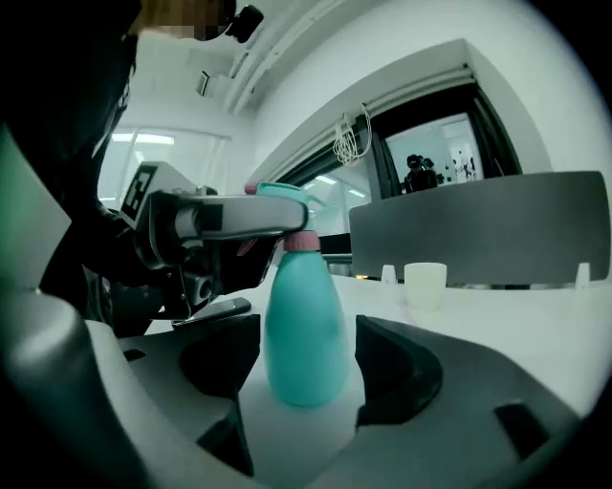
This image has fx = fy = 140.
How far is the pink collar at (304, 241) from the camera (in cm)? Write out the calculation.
Physical span ≈ 2.6 cm
Edge pixels: (285, 241), (319, 241)
Span in pixels = 319 − 285 = 34 px
Distance = focal length × physical span ÷ span in pixels = 140 × 2.6 ÷ 34 = 10.7 cm
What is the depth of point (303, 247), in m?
0.105
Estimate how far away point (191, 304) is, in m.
0.100
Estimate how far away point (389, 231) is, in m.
0.385
